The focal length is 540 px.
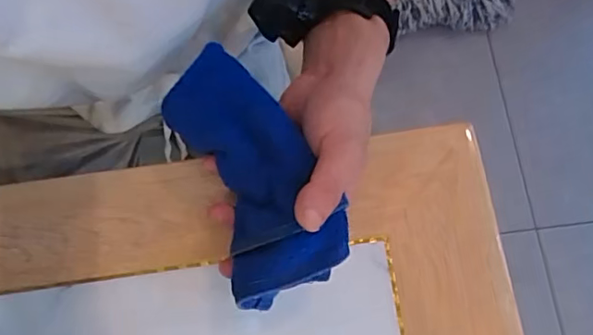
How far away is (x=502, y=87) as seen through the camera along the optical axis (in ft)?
3.900

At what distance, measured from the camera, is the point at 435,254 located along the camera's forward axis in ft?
1.250

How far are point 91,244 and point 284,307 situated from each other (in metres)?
0.148

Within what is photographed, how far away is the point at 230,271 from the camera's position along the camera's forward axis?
349 mm

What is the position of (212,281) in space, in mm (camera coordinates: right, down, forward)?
(-60, 82, 385)

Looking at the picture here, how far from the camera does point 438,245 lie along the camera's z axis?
382mm

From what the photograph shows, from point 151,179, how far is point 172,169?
0.017 meters

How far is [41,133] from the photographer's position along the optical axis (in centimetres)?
60.5

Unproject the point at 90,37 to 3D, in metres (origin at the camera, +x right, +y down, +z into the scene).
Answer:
(-0.112, -0.070, 0.291)

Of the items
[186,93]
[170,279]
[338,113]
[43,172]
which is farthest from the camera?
[43,172]

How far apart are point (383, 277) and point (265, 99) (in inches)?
5.95

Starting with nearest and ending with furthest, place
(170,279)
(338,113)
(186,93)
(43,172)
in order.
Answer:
(338,113), (186,93), (170,279), (43,172)

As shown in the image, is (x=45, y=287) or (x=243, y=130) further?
(x=45, y=287)

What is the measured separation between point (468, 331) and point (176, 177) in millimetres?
235

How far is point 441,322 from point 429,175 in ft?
0.345

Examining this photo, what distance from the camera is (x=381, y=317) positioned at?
1.225ft

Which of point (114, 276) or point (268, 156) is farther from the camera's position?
point (114, 276)

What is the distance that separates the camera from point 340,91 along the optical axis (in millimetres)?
328

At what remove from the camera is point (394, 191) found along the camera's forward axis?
0.396 metres

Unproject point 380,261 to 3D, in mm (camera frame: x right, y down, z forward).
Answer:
(59, 67, 382)

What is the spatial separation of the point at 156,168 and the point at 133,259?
0.069m

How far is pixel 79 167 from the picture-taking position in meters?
0.626

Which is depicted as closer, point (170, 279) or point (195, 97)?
point (195, 97)
